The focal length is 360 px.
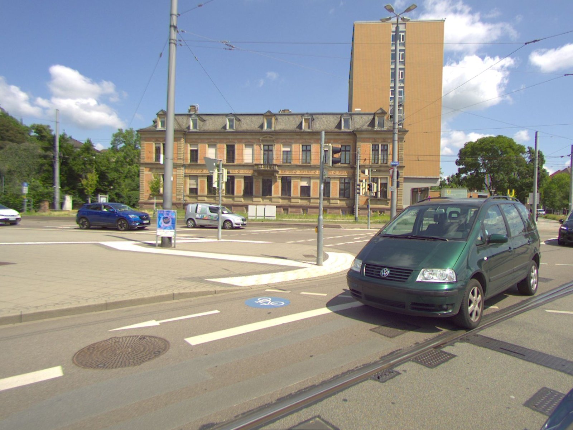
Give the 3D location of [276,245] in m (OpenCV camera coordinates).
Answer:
(-0.38, 1.17, 13.94)

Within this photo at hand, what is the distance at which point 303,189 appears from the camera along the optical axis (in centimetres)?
5334

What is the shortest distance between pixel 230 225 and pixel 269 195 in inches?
994

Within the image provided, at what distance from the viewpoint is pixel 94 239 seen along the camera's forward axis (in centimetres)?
1384

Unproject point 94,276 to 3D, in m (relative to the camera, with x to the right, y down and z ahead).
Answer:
(-3.76, 1.14, 7.11)

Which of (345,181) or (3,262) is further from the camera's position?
(345,181)

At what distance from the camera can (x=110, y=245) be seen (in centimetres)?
1202

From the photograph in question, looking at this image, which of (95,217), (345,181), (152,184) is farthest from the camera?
(345,181)

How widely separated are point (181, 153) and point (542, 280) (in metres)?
46.7

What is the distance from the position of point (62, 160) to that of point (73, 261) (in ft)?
158

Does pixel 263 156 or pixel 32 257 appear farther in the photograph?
pixel 263 156

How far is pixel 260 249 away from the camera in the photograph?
12.4 metres

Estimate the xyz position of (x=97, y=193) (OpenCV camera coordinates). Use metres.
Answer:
(-28.90, -3.24, 55.58)

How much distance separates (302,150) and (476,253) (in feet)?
143

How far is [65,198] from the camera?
48.8 m

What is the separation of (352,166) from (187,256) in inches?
1506

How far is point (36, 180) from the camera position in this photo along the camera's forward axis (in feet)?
154

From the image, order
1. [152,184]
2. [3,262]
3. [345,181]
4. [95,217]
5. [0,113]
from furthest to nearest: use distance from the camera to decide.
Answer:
[0,113]
[345,181]
[152,184]
[95,217]
[3,262]

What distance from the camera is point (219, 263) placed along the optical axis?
29.8 feet

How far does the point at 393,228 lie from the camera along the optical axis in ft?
20.1

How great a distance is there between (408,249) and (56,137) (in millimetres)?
53604

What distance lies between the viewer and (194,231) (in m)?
20.9

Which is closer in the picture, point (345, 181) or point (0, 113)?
point (345, 181)
